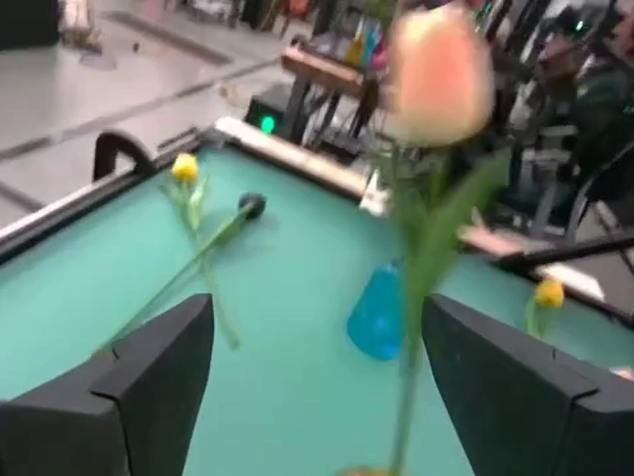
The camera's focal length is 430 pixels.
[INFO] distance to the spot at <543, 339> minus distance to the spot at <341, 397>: 174 millimeters
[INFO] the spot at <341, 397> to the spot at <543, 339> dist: 325 millimeters
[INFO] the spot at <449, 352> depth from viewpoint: 94 millimeters
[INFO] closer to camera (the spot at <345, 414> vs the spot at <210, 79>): the spot at <345, 414>
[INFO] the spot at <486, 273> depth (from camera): 666 millimeters
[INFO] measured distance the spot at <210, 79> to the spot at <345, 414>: 3752 millimeters
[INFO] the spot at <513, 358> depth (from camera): 74 millimeters
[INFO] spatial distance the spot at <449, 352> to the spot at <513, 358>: 21 millimeters
